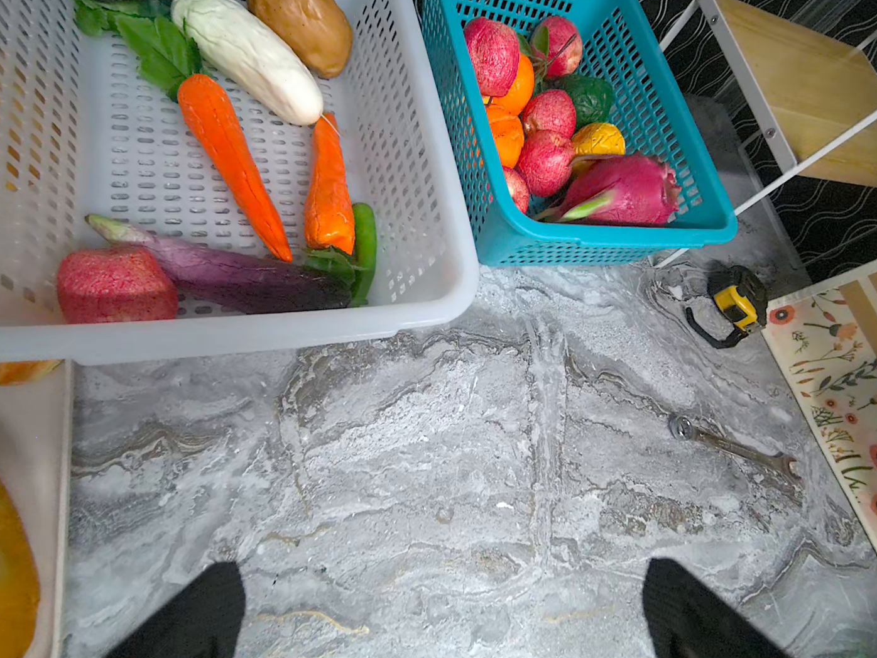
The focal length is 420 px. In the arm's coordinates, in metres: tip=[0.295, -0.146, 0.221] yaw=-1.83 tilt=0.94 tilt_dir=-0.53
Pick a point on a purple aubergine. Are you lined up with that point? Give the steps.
Purple aubergine: at (250, 284)
Where the gripper would land if lowered vertically: (332, 563)
Offset right in the picture ≈ -0.071 m
Offset up in the picture ≈ 0.154 m
Picture right, in the arm's axes = (cos(yaw), sin(yaw)) = (cos(-1.83), sin(-1.83)) = (-0.256, -0.967)
Picture up, in the arm's axes = (-sin(yaw), cos(yaw)) = (0.967, -0.256)
Move = offset right * picture right + offset up * picture up = -0.071 * (-0.256, -0.967) + 0.154 * (0.967, -0.256) = (0.167, 0.029) m
Goal = tip + move = (0.295, -0.146) + (0.167, 0.029) = (0.462, -0.117) m
Distance to move = sqrt(0.167^2 + 0.029^2) = 0.169 m
Lined up (within 0.02 m)? 0.169 >= 0.02, so no
